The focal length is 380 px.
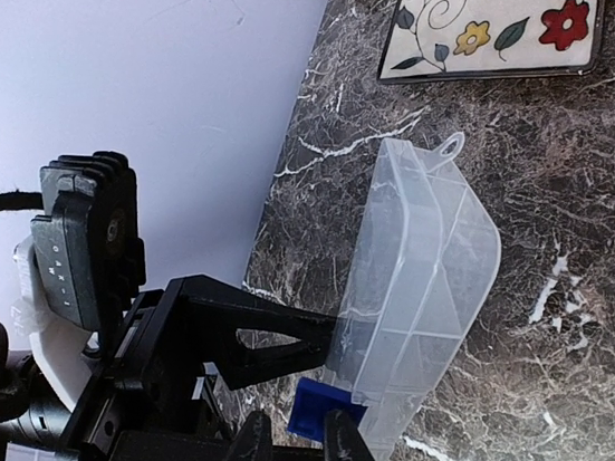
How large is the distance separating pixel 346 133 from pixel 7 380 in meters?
0.357

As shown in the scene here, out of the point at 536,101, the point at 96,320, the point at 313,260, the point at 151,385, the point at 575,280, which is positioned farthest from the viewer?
the point at 313,260

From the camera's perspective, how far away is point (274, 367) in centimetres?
18.4

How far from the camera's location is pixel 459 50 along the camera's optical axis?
0.246 m

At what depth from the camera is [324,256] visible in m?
0.372

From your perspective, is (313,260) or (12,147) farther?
(12,147)

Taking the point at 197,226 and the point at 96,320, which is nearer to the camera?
the point at 96,320

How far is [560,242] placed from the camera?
169 millimetres

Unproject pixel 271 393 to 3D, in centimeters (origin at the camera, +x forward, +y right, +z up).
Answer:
(39.5, -3.9, -17.9)

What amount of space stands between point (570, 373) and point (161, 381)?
0.187 metres

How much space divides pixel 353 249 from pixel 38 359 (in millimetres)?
264

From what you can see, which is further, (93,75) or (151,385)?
(93,75)

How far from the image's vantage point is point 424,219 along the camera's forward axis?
0.231 ft

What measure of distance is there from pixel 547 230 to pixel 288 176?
35.7 centimetres

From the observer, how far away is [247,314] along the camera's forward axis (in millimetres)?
167

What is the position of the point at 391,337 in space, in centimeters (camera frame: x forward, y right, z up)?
(7.9, 1.8, -2.3)

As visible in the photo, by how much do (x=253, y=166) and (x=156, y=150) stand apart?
149mm

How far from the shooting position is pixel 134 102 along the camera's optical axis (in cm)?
48.4

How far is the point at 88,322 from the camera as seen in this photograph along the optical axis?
105 mm

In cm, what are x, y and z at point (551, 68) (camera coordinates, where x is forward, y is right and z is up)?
(17.0, 13.6, 9.0)

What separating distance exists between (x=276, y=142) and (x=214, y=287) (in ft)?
1.434

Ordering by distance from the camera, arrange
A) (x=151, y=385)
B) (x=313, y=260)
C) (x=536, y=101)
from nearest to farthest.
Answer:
1. (x=151, y=385)
2. (x=536, y=101)
3. (x=313, y=260)

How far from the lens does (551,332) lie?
161 millimetres
